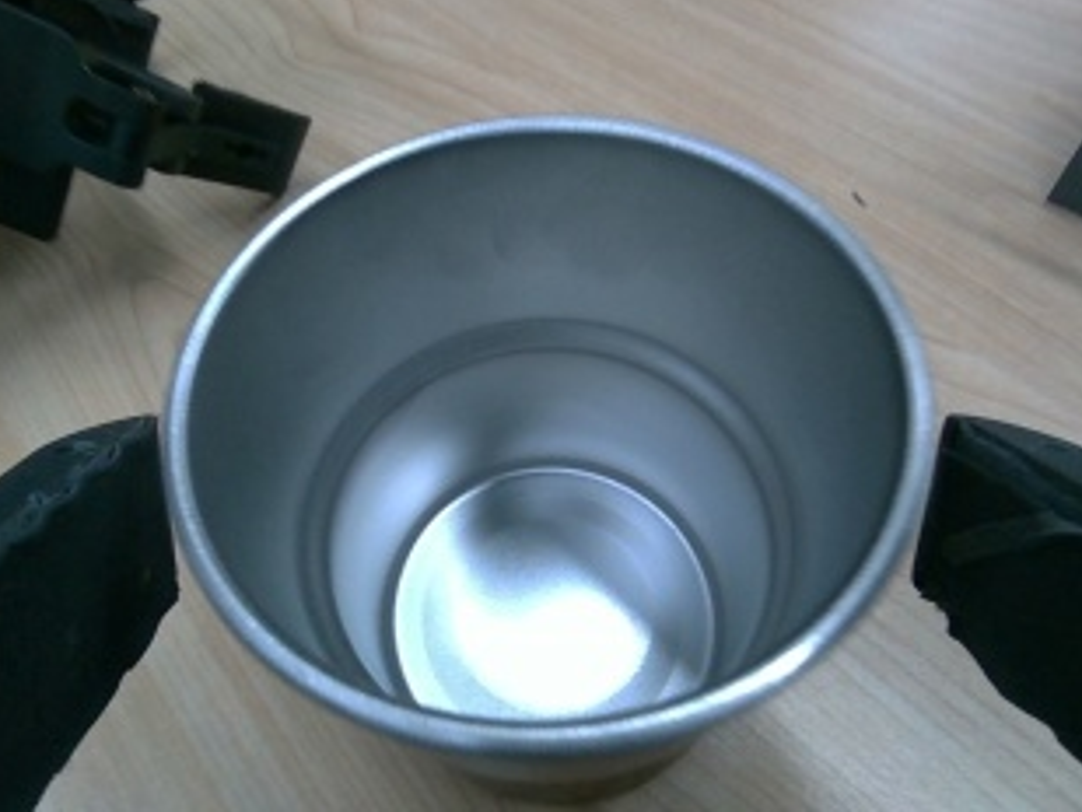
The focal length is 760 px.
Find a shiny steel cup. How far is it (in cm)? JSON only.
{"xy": [544, 498], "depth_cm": 15.3}
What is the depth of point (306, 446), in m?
0.113
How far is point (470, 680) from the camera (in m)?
0.140
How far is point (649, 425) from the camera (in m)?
0.134
